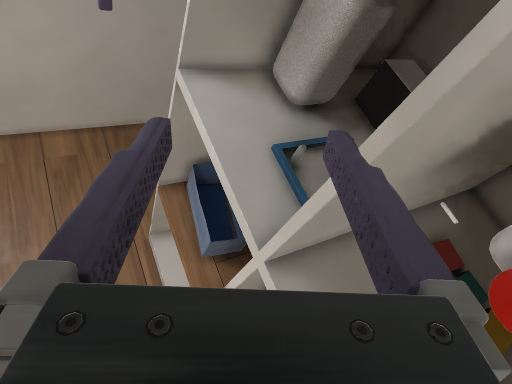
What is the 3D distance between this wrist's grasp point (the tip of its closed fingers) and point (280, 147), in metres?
0.476

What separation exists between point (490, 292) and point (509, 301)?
15 mm

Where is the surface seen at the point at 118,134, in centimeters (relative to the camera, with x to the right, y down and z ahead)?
(-72.6, -30.4, 165.9)

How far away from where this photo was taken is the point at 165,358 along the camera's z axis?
0.051 m

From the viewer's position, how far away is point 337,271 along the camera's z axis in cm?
54.6

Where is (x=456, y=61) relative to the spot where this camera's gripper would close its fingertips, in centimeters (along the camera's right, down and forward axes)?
(13.8, -6.0, 4.5)

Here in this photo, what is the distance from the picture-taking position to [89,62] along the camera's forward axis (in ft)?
4.310

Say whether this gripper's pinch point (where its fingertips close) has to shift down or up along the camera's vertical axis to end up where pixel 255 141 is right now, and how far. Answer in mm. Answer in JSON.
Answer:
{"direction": "up", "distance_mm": 75}

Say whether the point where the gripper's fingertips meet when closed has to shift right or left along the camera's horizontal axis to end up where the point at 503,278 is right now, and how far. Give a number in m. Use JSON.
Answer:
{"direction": "right", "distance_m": 0.205}

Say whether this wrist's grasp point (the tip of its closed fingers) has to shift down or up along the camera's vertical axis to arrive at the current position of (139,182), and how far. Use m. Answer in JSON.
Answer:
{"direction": "down", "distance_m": 0.025}

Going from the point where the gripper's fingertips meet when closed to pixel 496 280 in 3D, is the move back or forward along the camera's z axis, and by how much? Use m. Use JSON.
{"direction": "forward", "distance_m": 0.095}

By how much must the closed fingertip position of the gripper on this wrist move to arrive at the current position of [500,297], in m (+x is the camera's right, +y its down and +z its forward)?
(0.205, 0.115, 0.093)

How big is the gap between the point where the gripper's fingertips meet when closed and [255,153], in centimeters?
46.0

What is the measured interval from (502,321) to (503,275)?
0.134 feet

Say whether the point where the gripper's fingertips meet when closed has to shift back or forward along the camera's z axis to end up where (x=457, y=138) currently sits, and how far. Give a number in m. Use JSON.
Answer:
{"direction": "forward", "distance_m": 0.172}

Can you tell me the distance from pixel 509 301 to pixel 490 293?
0.051 ft

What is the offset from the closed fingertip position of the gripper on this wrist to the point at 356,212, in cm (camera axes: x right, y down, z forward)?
(4.1, 3.6, -4.7)

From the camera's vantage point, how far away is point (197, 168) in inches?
39.93

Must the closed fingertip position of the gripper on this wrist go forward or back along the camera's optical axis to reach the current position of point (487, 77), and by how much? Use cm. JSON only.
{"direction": "forward", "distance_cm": 6.1}

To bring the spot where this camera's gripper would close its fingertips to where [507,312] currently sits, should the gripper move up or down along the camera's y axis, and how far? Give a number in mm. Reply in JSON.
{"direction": "down", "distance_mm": 126}
